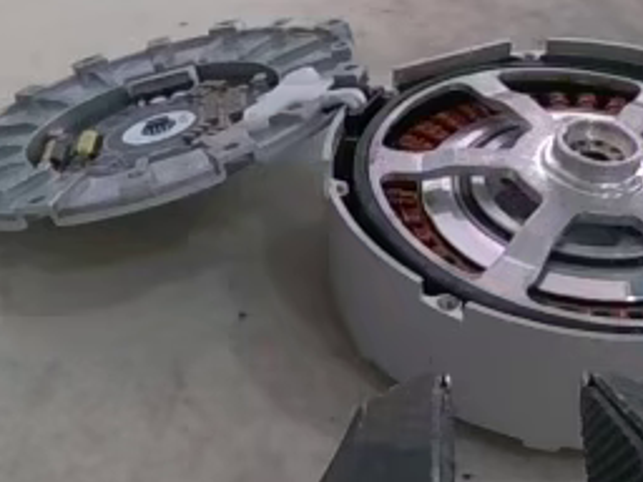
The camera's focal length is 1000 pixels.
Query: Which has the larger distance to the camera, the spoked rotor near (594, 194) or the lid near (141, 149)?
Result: lid
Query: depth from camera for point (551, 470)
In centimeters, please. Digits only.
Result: 15.6
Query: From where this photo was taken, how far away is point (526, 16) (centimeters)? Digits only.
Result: 27.8
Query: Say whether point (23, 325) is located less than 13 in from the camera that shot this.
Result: Yes
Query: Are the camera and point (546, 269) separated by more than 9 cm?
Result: Yes
